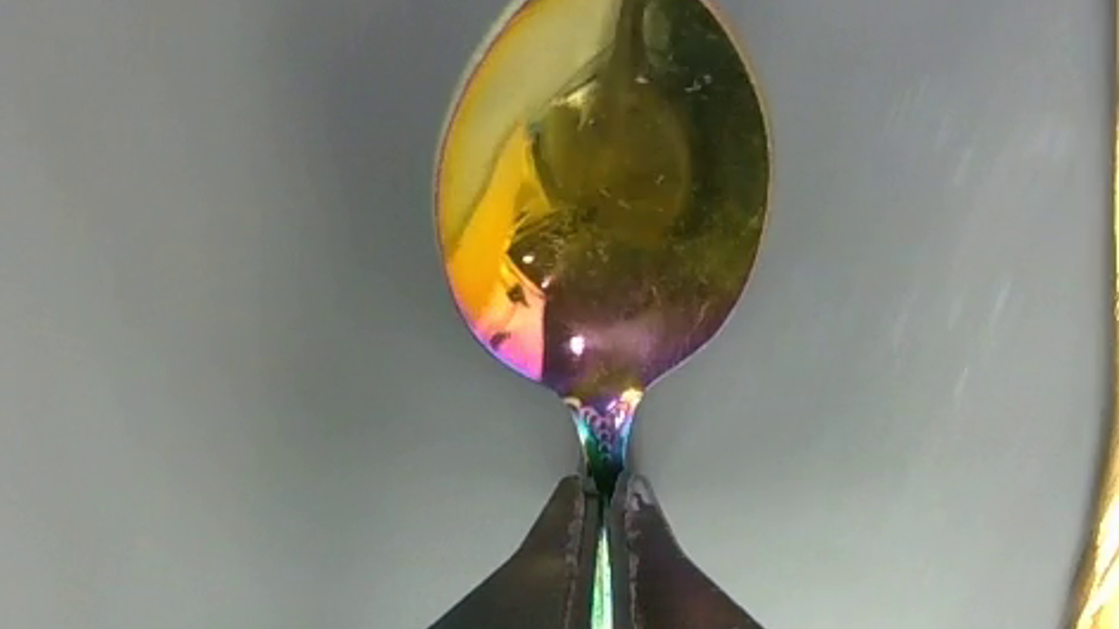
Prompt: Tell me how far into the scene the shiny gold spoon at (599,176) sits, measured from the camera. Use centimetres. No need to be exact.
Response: about 11 centimetres

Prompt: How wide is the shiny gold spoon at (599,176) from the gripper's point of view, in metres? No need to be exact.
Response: about 0.04 metres

